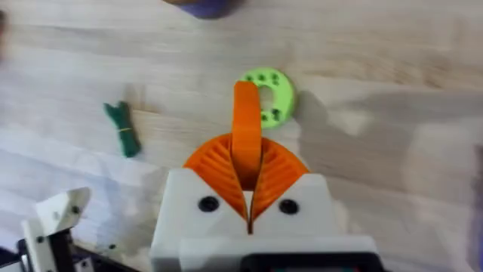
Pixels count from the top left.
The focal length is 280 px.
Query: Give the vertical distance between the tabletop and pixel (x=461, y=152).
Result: about 0.0cm
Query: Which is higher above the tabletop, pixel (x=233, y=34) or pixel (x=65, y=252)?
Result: pixel (x=65, y=252)
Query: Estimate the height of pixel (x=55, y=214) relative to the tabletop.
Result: about 17.9cm
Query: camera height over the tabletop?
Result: about 41.0cm
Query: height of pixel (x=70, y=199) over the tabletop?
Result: about 17.5cm
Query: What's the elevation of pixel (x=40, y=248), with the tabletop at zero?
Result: about 18.6cm
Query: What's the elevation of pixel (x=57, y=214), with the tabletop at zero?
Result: about 17.9cm
